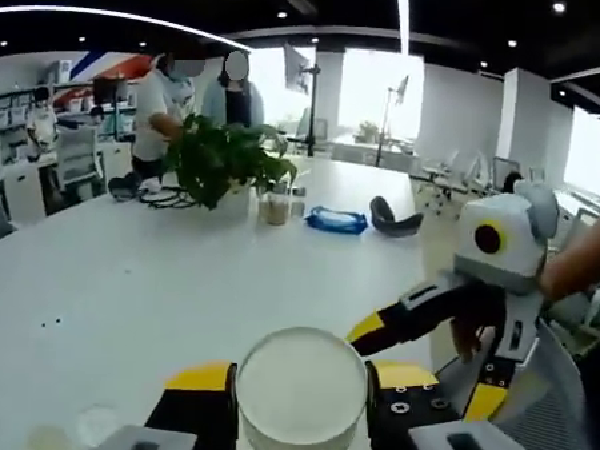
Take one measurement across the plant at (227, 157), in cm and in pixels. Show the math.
True span ≈ 27.6 cm
Opposite edges: (188, 193), (261, 128)
Apparent span = √((261 − 188)² + (193 − 128)²) = 98 px
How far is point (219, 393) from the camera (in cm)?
8.1
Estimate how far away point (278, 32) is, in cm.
448.0
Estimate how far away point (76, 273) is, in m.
0.49
